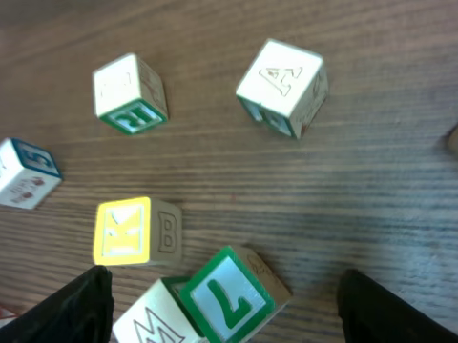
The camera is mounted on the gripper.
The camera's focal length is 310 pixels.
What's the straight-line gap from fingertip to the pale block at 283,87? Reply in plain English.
I estimate 0.084 m.
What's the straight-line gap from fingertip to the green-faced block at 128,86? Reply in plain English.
I estimate 0.123 m.
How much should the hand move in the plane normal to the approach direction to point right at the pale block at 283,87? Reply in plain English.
Move the gripper 0.022 m right and 0.048 m up.
